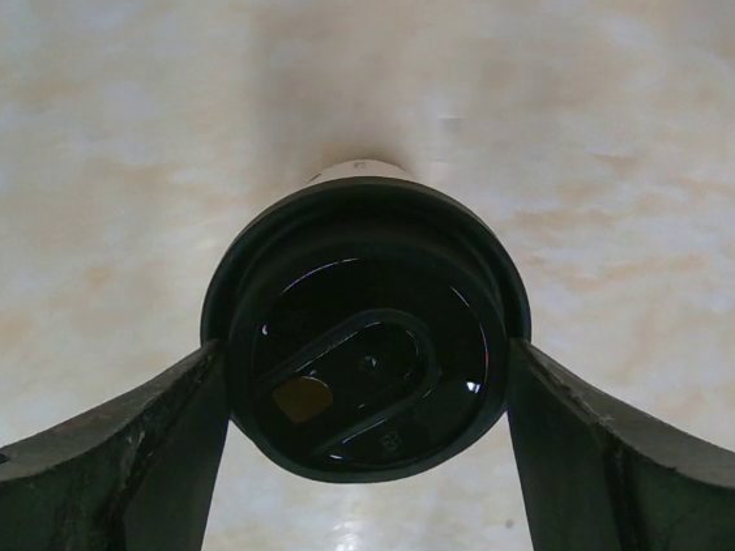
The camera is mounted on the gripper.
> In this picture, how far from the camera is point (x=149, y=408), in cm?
Approx. 9.6 centimetres.
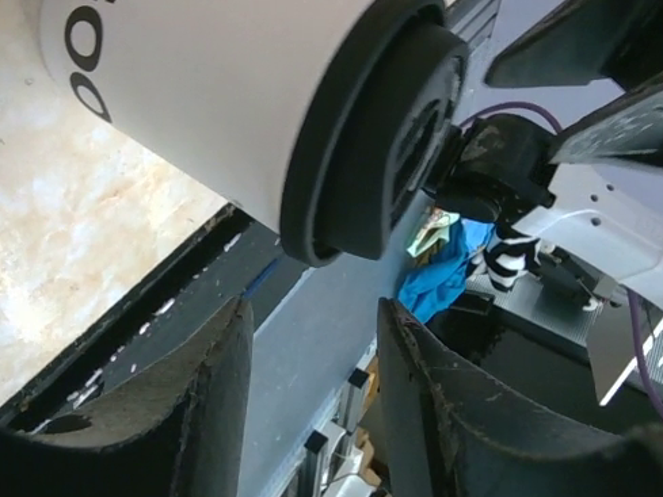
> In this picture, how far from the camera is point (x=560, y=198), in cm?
Approx. 46.6 centimetres.
